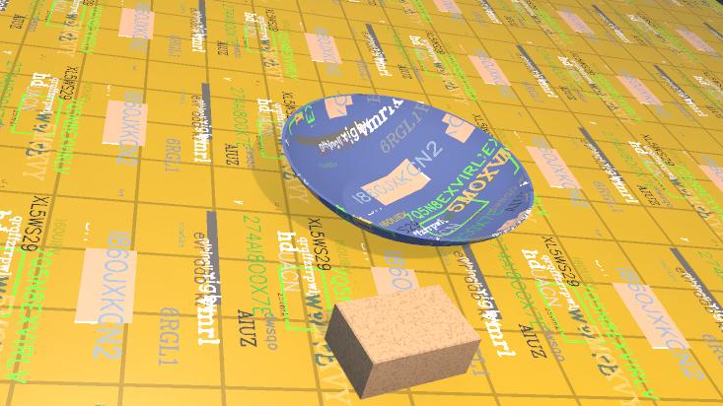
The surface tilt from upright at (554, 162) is 90 deg.
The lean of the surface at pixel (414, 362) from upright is 0 deg.
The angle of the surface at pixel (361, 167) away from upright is 57 deg.
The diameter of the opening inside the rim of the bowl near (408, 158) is 16.2 centimeters.
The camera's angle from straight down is 56 deg.
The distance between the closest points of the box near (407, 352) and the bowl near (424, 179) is 2.5 centimeters.
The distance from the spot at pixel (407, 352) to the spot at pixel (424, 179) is 19.6 centimeters.
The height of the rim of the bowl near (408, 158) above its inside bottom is 3.8 centimeters.
